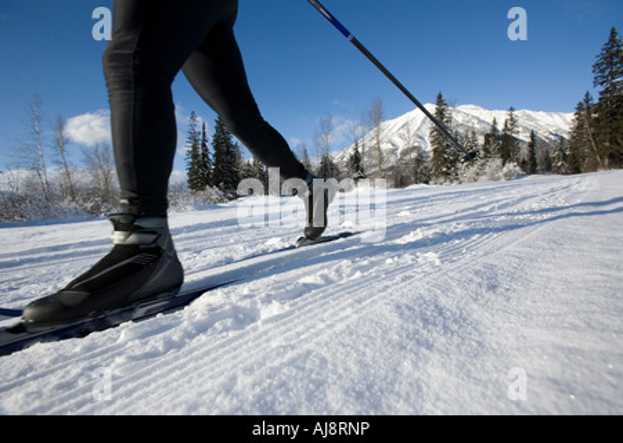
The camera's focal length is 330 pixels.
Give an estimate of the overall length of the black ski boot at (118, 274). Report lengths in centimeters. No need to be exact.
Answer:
28 cm
